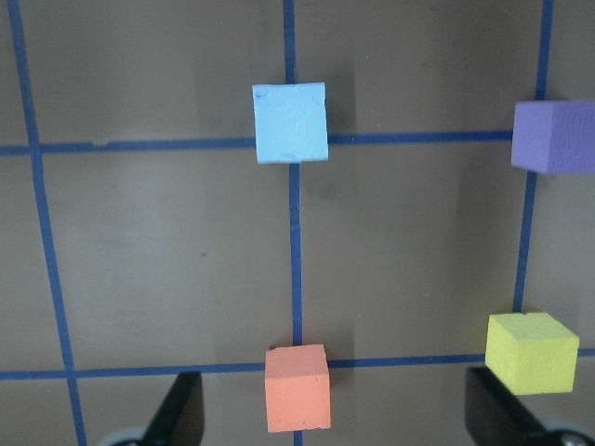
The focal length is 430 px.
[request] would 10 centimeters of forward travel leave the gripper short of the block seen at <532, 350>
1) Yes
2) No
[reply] 1
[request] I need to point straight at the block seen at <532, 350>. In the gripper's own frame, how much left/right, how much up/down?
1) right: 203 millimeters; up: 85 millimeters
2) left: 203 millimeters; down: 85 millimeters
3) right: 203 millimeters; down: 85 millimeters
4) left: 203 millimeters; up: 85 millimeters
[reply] 3
